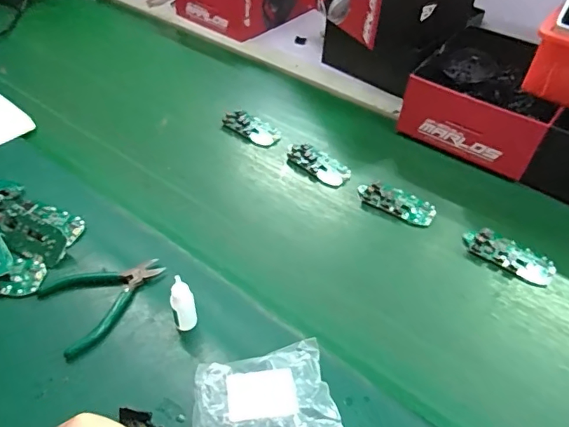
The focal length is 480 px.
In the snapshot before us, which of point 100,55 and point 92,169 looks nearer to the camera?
point 92,169

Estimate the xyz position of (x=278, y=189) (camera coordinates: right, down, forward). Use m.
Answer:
(-0.009, -0.032, 0.632)

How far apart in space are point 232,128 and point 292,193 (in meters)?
0.16

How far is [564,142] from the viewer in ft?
1.95

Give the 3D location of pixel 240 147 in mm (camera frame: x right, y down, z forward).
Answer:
(-66, -97, 693)

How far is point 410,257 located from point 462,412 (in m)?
0.18

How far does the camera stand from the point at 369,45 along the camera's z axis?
740 millimetres

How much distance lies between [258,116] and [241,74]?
0.12 metres

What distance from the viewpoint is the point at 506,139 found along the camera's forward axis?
2.091 ft

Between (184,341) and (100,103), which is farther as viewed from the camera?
(100,103)

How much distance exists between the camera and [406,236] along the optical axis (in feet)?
1.92

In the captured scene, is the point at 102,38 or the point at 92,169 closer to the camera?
the point at 92,169

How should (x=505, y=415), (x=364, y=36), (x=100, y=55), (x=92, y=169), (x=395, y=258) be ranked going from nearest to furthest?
(x=505, y=415)
(x=395, y=258)
(x=92, y=169)
(x=364, y=36)
(x=100, y=55)

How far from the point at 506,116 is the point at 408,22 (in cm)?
22.4

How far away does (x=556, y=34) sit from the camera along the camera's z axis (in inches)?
23.17

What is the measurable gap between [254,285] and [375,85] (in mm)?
456

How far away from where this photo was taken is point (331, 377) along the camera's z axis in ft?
1.47

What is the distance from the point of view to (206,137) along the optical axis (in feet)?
2.31

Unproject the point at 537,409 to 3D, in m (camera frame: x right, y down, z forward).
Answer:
(0.229, 0.178, 0.442)

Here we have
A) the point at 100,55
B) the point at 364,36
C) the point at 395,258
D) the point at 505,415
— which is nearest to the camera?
the point at 505,415

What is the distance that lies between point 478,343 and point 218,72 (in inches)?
23.33

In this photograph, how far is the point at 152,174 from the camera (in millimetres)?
638

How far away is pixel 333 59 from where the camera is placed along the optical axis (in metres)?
0.83
